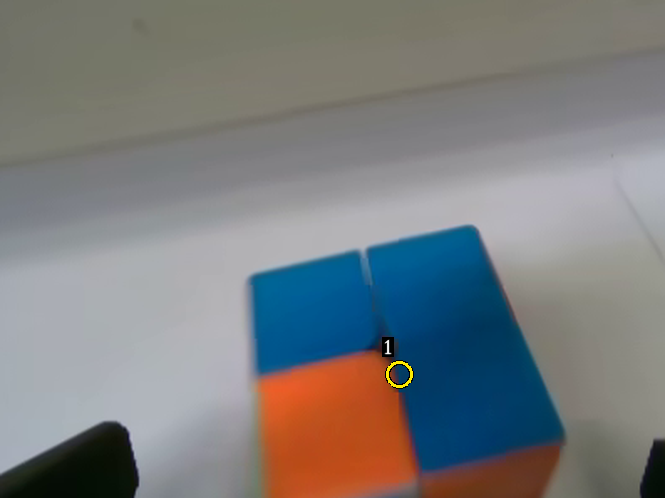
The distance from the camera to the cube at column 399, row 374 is 10.4 cm.
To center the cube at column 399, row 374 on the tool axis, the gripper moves 0.0 cm right and 0.7 cm up.
